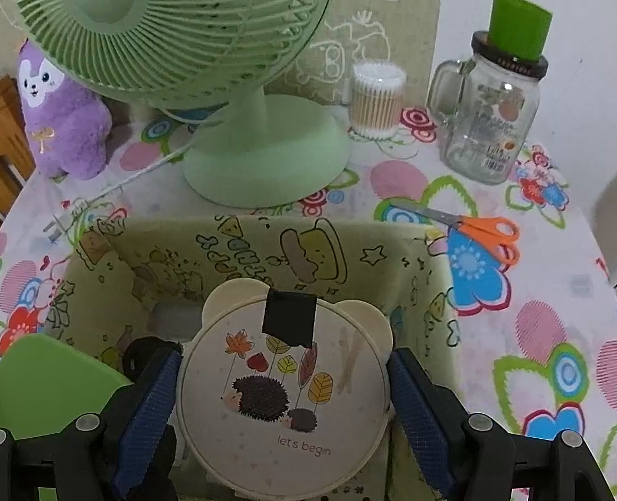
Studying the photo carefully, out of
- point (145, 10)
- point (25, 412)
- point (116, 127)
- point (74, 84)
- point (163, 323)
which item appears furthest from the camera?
point (116, 127)

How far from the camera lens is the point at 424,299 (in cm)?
15.8

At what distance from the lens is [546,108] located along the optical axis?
380 mm

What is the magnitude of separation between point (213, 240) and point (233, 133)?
0.180 metres

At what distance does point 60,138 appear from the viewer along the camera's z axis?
0.971ft

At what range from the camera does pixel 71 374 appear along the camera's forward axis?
10.4cm

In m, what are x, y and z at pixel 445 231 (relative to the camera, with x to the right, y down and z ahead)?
(0.120, -0.017, 0.282)

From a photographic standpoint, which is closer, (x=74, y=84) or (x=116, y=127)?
(x=74, y=84)

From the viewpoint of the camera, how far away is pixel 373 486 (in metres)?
0.151

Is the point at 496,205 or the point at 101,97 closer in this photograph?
the point at 496,205

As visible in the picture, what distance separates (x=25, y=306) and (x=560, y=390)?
1.575 feet

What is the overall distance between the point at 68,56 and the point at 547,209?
43.8cm

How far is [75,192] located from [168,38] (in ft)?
0.941

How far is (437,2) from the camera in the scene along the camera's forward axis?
288 millimetres

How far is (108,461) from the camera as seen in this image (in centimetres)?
5.6

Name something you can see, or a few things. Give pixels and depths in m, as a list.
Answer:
- pale green cartoon-print fabric box [232, 246]: 0.176 m
- cotton-swab pot [376, 101]: 0.318 m

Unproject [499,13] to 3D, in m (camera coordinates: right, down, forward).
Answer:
(0.156, -0.190, 0.193)

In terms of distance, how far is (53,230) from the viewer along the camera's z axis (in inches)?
11.89
